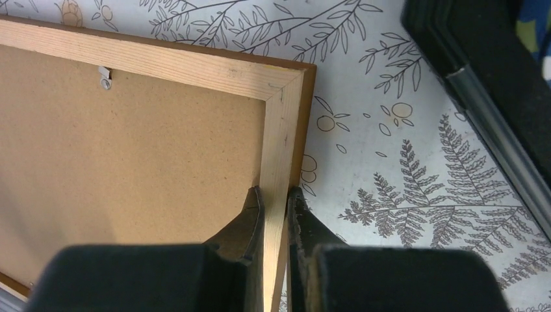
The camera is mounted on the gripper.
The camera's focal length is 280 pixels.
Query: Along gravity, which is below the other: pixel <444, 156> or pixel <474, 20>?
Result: It's pixel <444, 156>.
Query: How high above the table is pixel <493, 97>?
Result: Its height is 0.052 m.
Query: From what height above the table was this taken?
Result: It's 0.129 m up.
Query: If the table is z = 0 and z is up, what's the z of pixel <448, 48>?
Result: It's 0.051 m up.
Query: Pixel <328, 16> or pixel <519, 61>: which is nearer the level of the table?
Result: It's pixel <328, 16>.
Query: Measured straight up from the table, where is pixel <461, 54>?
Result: Its height is 0.050 m.
